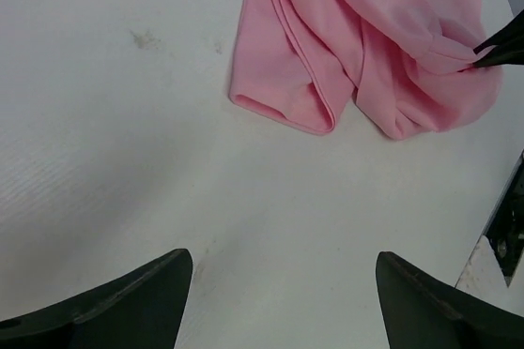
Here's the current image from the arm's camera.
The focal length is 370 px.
Left or right: where is the cloth located at (420, 43) relative to the jaws? Answer: Right.
Camera distance of the cloth located at (420, 43) (centimetres)? Answer: ~31.8 cm.
